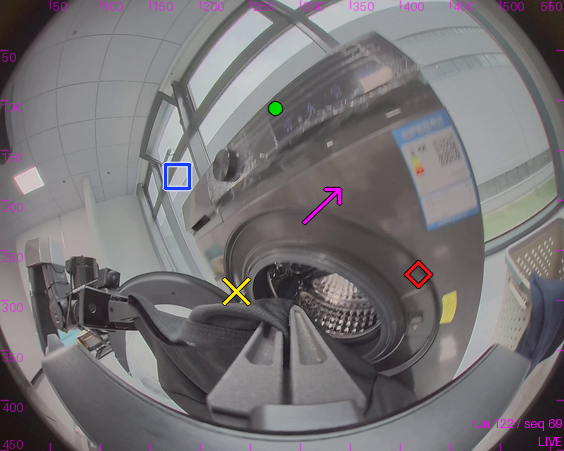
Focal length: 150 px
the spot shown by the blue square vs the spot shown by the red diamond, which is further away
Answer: spot shown by the blue square
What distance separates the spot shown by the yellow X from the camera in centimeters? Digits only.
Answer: 39.4
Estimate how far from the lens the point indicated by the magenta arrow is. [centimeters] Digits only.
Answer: 16.4
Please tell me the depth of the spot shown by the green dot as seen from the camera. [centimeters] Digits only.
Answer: 17.1
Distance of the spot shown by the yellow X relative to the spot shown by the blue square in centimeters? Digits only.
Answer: 229.3
